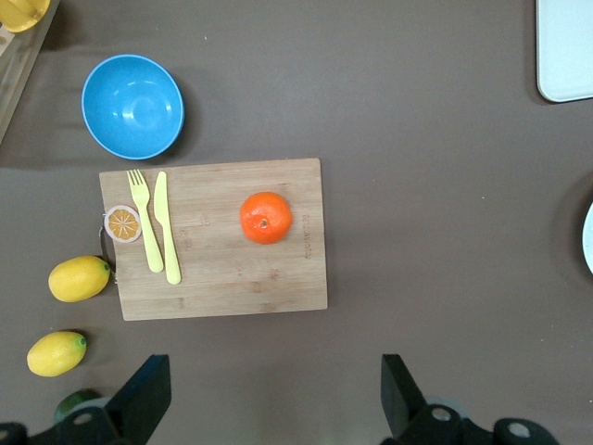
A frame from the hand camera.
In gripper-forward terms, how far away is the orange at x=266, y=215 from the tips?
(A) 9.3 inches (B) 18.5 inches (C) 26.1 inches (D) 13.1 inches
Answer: D
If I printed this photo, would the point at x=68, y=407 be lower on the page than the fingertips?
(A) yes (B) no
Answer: A
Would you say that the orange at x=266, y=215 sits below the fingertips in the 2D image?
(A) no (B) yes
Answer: A
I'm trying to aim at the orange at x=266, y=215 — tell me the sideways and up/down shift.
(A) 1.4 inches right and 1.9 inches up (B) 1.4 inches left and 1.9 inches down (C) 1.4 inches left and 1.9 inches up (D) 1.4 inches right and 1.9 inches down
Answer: C
